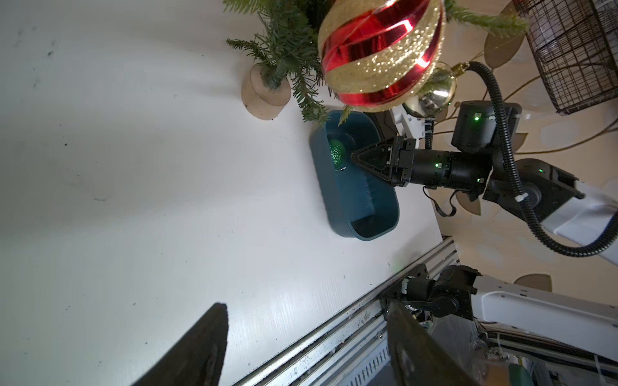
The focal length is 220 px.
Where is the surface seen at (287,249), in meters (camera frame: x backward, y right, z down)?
(-0.372, -0.036, 0.092)

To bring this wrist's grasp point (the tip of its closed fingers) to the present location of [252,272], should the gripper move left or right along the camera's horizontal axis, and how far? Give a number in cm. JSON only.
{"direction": "left", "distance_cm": 8.6}

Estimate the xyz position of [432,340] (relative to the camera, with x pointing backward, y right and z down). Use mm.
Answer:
(-72, 41, 46)

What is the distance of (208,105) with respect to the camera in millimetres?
348

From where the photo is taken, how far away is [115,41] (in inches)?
11.63

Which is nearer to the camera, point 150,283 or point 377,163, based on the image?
point 150,283

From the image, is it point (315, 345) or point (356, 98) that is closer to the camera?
point (356, 98)

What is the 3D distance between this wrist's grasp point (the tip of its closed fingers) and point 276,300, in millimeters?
276

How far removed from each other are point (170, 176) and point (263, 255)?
17.3 centimetres

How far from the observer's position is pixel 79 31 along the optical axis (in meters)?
0.276

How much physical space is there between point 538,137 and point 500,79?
0.564 feet

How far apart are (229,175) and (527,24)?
37.0cm

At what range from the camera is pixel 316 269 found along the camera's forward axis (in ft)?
1.299

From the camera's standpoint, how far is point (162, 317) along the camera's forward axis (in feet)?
0.857

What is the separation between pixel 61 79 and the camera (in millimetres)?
256

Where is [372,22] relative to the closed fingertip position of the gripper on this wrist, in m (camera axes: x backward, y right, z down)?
(-0.014, 0.033, -0.132)

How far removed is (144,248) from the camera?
0.266 m

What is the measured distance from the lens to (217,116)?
353 millimetres

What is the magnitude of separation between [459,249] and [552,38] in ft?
1.771

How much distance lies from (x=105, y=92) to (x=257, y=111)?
0.202 meters

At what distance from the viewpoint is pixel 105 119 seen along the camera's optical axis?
27.1 cm

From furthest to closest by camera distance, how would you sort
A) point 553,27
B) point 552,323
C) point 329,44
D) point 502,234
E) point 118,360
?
point 502,234 → point 553,27 → point 552,323 → point 118,360 → point 329,44

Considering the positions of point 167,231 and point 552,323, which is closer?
point 167,231

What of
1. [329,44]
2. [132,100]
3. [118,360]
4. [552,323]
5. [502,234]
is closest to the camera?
[329,44]

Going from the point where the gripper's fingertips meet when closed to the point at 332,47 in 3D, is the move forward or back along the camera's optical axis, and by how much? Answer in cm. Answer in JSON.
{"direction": "forward", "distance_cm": 3.2}

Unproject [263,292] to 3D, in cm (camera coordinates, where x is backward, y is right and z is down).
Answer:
(-33.4, -6.9, 14.6)

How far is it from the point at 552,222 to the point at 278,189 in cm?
39.0
